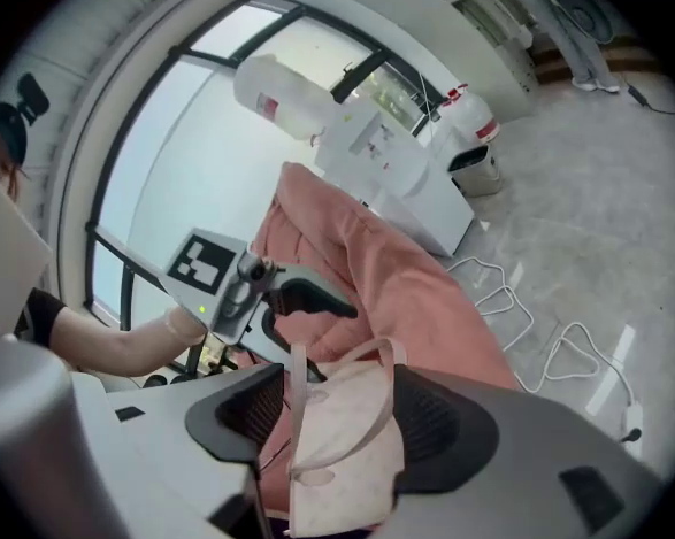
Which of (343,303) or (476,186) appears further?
(476,186)

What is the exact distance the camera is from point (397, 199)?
715 mm

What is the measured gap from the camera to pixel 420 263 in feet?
0.690

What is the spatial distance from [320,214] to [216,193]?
1203 millimetres

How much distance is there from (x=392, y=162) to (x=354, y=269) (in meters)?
0.616

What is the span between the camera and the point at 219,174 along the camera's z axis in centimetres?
103.6

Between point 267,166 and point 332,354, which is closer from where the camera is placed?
point 332,354

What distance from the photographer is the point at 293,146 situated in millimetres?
1110

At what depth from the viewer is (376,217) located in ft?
0.886

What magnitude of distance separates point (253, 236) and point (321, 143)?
0.890 m

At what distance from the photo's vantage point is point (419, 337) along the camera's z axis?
17.0 centimetres

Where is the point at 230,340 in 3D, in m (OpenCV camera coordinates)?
(-0.105, 0.069, 0.146)

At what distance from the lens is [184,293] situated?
0.137m

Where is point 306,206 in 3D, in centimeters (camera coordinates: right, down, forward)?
(-6.8, -14.1, 37.3)

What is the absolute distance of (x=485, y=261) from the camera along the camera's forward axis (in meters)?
0.696

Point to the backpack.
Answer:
[348,448]

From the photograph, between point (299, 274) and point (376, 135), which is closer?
point (299, 274)

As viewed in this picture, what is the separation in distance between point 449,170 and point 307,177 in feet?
3.442
